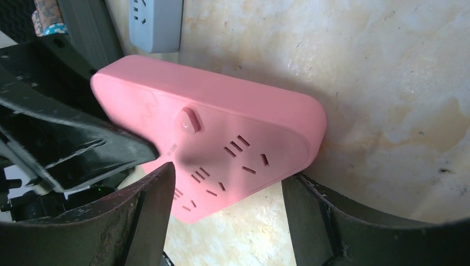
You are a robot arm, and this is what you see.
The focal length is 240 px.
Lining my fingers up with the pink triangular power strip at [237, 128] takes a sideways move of 0.2 in right.
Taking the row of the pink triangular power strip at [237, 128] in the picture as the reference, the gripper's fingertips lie below it.
